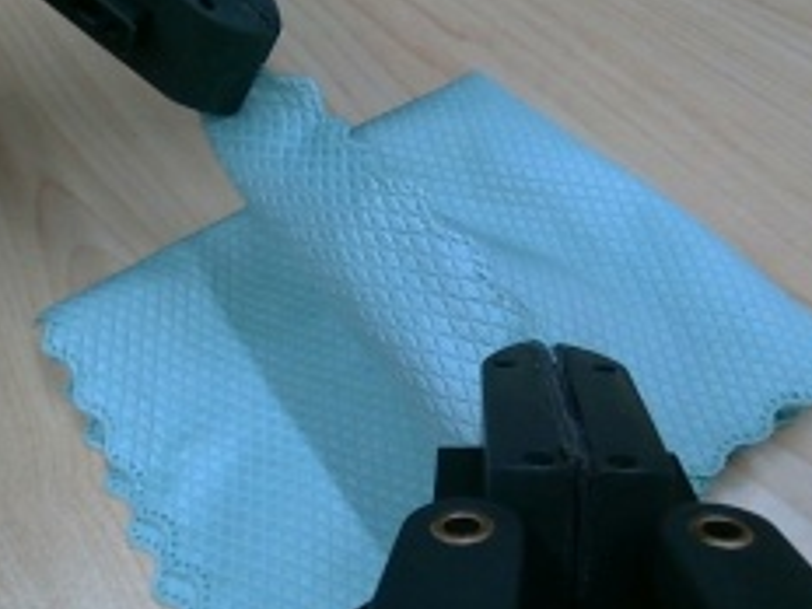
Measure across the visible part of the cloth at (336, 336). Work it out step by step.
Real size ≈ 14.2 cm
Endpoints: (88, 436), (670, 203)
Size in the image = √((670 - 88)² + (436 - 203)²) = 627 px
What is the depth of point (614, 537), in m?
0.076
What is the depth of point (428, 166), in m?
0.190
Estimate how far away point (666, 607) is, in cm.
6.8
